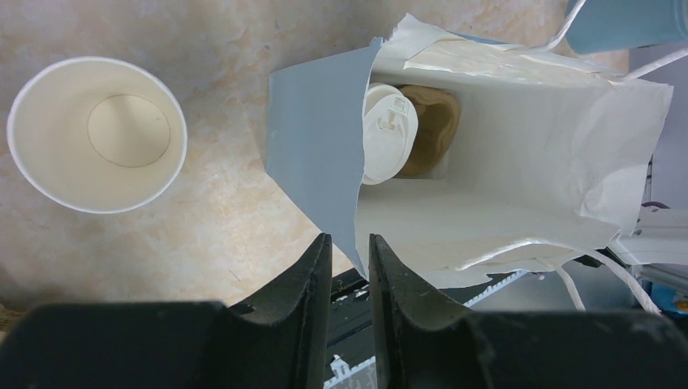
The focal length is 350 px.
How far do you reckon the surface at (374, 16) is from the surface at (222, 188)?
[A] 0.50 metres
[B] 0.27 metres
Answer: B
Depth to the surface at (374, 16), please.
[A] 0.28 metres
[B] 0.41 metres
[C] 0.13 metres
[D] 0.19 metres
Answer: B
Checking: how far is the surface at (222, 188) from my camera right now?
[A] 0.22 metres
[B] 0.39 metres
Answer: B
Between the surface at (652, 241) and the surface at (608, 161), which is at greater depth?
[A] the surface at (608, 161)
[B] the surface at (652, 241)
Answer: B
